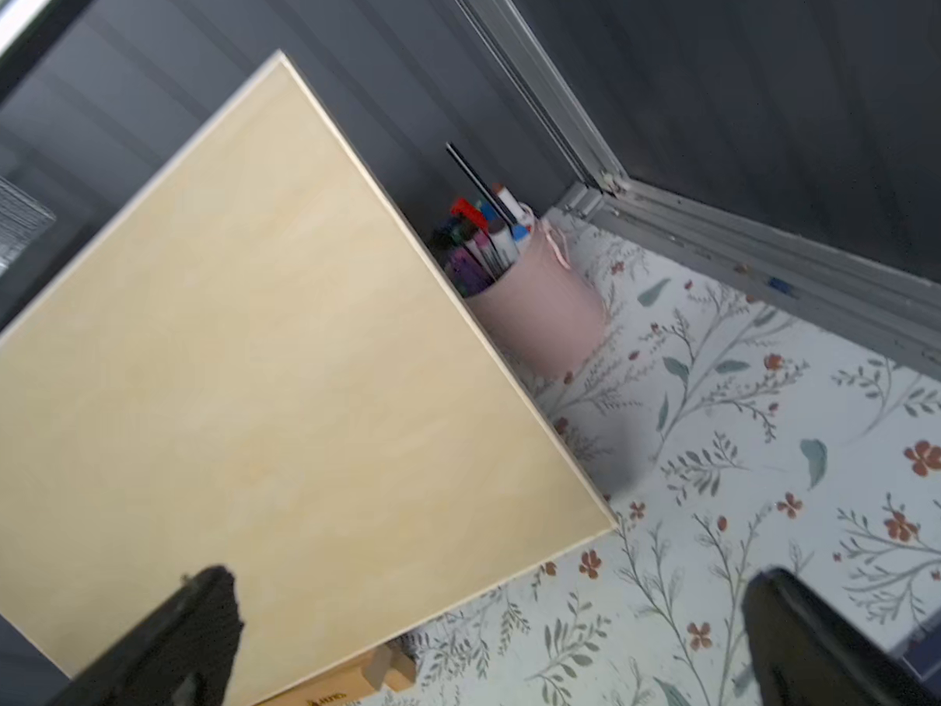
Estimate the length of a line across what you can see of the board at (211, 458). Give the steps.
Real span: about 29.2 cm
Opposite edges: (71, 264), (354, 655)
Apparent span = sqrt((354 - 71)^2 + (655 - 264)^2) = 483 px
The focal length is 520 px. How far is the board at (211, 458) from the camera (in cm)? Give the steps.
Distance from the camera = focal length * real span / apparent span = 520 * 29.2 / 483 = 31.4 cm
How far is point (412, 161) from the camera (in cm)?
54.8
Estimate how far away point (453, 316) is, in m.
0.278
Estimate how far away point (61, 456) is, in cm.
34.1
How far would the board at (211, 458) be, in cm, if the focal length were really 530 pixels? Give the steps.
Distance from the camera = focal length * real span / apparent span = 530 * 29.2 / 483 = 32.0 cm
